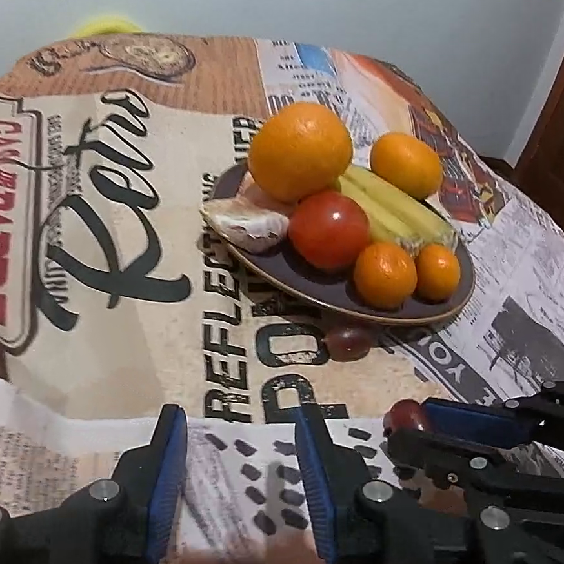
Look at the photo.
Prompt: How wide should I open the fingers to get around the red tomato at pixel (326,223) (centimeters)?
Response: 4.4

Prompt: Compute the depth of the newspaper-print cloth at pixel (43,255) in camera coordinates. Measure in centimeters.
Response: 21.8

